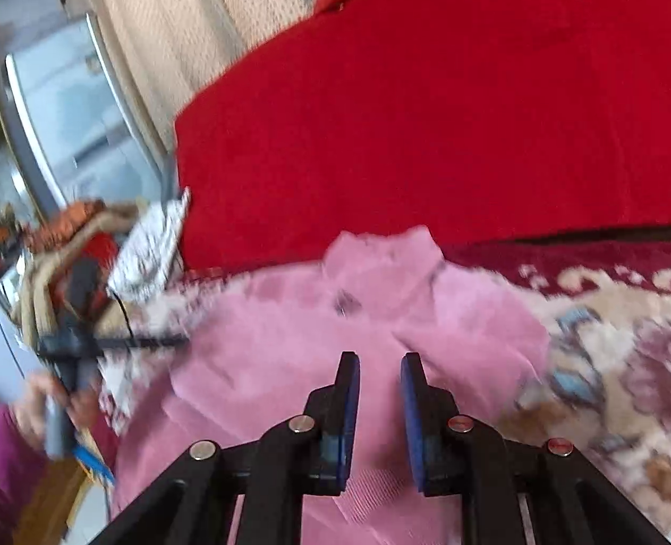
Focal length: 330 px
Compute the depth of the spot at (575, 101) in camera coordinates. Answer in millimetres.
Approx. 280 mm

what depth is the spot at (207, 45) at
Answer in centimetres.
Approx. 86 cm

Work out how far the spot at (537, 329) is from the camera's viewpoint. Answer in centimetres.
Approx. 20 cm

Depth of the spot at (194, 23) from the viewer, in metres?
Approx. 0.81 m

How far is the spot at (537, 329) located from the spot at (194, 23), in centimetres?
Approx. 127 cm

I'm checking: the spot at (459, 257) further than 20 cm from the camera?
Yes

